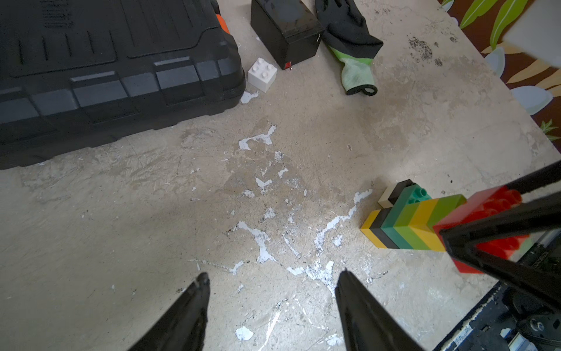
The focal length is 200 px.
[INFO] TCP aim correction toward the case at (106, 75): Left by 152 mm, then up by 81 mm
[INFO] the giraffe forward separation from fingertips along the gripper's pointing direction: 88 mm
[INFO] gripper tip distance to the black box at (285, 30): 298 mm
[INFO] TCP advance needed to reach the case: 130 mm
